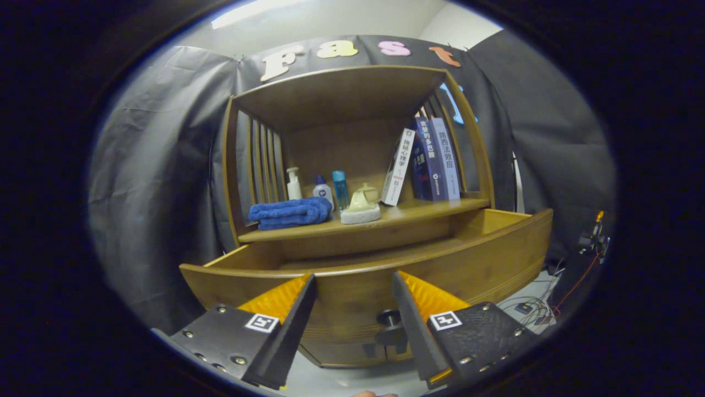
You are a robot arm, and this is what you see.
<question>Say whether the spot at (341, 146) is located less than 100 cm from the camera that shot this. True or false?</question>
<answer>true</answer>
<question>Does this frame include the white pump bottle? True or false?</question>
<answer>true</answer>
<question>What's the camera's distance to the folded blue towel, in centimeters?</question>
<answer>35.4</answer>
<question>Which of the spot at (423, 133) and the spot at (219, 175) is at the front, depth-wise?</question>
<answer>spot at (423, 133)</answer>
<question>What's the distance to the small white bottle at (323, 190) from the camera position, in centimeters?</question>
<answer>58.0</answer>
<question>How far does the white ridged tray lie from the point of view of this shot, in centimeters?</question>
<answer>not in view</answer>
